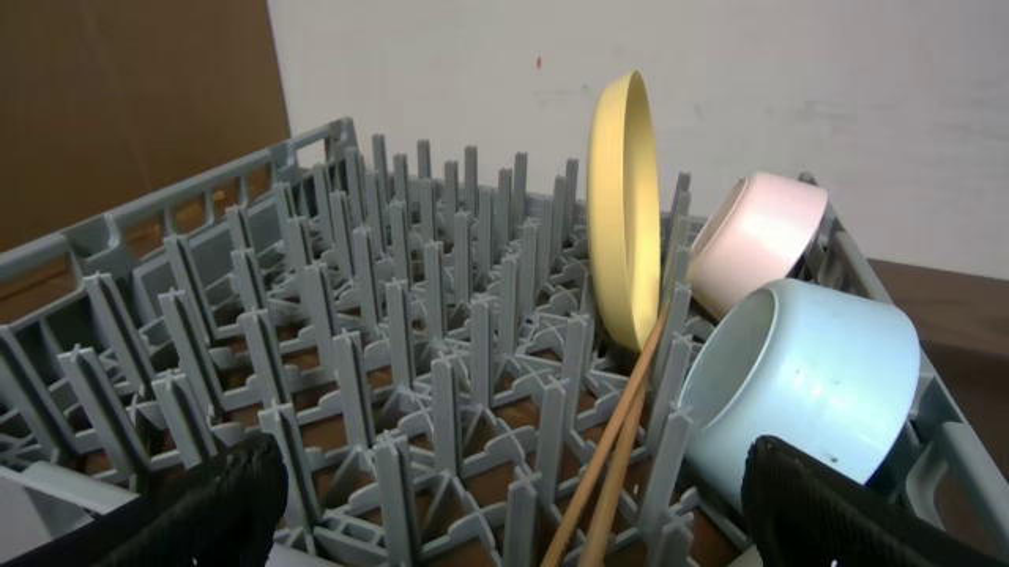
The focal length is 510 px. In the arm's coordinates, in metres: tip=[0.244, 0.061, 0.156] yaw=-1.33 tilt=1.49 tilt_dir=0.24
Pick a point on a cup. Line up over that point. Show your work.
Cup: at (804, 372)
Where the gripper would land: below the picture
Error right in the picture ≈ 0.116 m
Error up in the picture ≈ 0.085 m
Picture right, in the arm's axes = (cos(yaw), sin(yaw)) = (cos(-1.33), sin(-1.33)) = (0.238, -0.971)
Picture up, in the arm's axes = (-sin(yaw), cos(yaw)) = (0.971, 0.238)
Move = error right × picture right + error up × picture up = 0.116 × (0.238, -0.971) + 0.085 × (0.971, 0.238) = (0.110, -0.092) m
Goal = tip + move = (0.244, 0.061) + (0.110, -0.092) = (0.354, -0.031) m
Length of the move = √(0.110² + (-0.092)²) = 0.143 m
Lined up already (within 0.02 m)? 0.143 ≥ 0.02, so no
